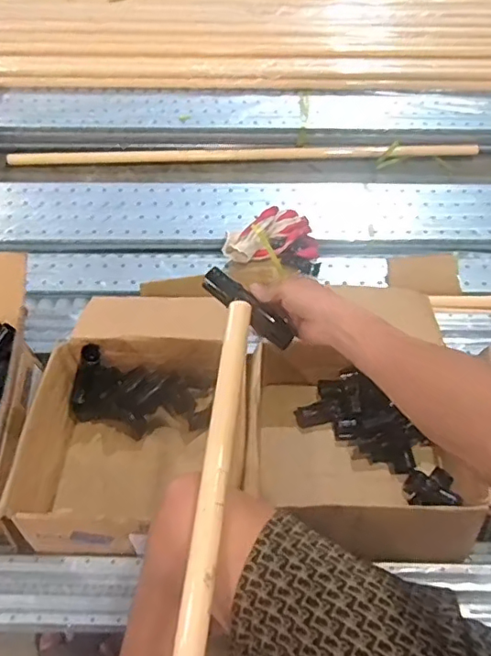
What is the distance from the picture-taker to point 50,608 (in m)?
0.785

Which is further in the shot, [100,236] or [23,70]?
[23,70]

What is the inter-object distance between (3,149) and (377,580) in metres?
1.284

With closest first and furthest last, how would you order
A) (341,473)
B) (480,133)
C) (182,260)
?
(341,473) → (182,260) → (480,133)

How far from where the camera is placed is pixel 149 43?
57.12 inches

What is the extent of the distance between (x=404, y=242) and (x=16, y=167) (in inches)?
37.02

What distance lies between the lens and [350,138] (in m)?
1.352

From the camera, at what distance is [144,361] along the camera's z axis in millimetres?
979

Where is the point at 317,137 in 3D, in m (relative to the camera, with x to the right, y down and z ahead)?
(0.177, -0.469, 1.346)

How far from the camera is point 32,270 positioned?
3.732 feet

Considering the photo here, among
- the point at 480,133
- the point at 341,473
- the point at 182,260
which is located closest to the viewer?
the point at 341,473

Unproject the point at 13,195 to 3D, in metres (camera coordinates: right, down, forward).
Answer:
(-0.525, -0.300, 1.256)

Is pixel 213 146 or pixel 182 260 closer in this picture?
pixel 182 260

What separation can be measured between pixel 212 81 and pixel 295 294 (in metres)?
0.990

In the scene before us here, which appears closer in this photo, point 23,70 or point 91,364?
point 91,364

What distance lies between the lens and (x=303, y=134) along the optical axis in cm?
134.5

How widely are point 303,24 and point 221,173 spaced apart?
0.489 m

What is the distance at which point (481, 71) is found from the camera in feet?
4.672

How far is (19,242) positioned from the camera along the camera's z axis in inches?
46.14

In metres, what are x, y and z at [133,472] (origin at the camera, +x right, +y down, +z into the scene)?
(-0.179, 0.230, 0.909)

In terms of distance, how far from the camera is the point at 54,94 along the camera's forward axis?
53.70 inches

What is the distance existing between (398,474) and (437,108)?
949mm

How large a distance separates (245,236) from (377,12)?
844 mm
